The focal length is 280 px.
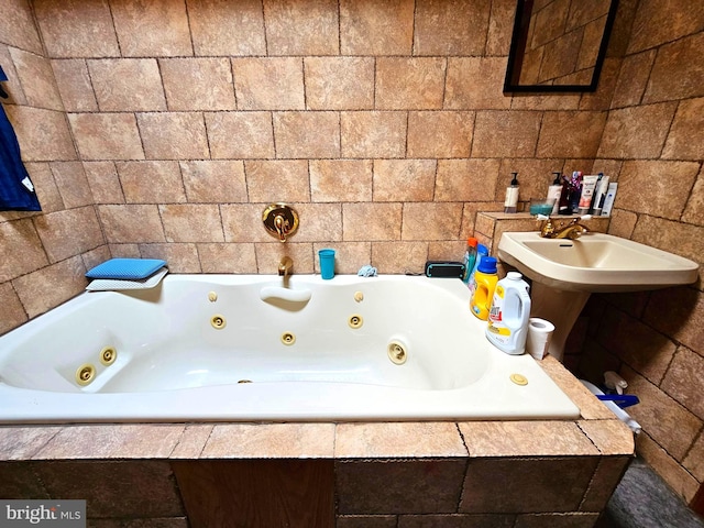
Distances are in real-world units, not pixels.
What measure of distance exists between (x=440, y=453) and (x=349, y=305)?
2.74 feet

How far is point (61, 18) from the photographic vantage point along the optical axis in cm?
106

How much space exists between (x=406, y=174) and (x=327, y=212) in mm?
403

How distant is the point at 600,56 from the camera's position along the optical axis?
3.61 ft

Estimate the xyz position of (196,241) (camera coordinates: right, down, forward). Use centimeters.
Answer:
(-77, -11, 136)

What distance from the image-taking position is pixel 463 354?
3.27ft

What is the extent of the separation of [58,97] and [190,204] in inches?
24.8

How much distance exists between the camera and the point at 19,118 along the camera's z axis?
1.00m

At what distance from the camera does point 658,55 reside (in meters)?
0.98

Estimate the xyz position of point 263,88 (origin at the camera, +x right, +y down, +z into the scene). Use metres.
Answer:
(-0.36, -0.72, 1.14)

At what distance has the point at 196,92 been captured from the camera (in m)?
1.14

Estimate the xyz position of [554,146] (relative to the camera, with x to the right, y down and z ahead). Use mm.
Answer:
(892, -515, 1216)

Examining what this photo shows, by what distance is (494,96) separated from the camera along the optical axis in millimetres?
1149

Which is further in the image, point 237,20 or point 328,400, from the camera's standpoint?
point 237,20

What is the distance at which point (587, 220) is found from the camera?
46.9 inches

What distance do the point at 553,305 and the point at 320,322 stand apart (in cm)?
100

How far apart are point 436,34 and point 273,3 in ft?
2.07

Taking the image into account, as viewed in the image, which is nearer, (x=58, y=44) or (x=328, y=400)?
(x=328, y=400)

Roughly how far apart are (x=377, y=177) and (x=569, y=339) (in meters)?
1.24

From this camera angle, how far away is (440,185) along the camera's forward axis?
49.9 inches
